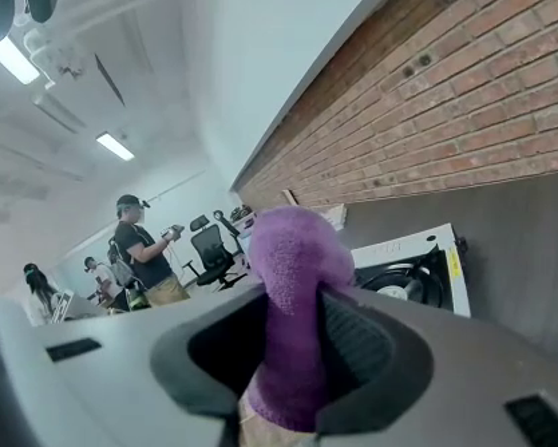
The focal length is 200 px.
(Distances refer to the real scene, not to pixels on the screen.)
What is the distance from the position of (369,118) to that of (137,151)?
474.2 cm

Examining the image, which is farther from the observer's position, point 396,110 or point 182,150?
point 182,150

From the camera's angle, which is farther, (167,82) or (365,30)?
(167,82)

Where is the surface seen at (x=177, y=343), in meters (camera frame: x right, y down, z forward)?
(-0.032, 0.039, 0.059)

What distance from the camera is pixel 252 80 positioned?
3.387 feet

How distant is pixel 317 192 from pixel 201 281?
2.167 metres

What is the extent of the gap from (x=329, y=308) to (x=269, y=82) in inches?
44.42

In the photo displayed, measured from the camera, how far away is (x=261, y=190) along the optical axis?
2.722 metres

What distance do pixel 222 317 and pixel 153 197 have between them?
4821 mm

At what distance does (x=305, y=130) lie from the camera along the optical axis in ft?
3.713

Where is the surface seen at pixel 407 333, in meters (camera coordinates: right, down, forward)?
(0.043, 0.040, 0.060)

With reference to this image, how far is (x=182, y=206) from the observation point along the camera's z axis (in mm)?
4215

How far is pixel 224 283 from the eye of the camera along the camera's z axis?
2.943 m

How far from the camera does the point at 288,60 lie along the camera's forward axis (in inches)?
27.53

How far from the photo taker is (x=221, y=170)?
3.731m

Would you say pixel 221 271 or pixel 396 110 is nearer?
pixel 396 110

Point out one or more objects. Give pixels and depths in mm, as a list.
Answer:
- stove [415,268]: 330 mm
- cloth [292,303]: 102 mm

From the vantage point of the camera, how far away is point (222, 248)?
305.5cm
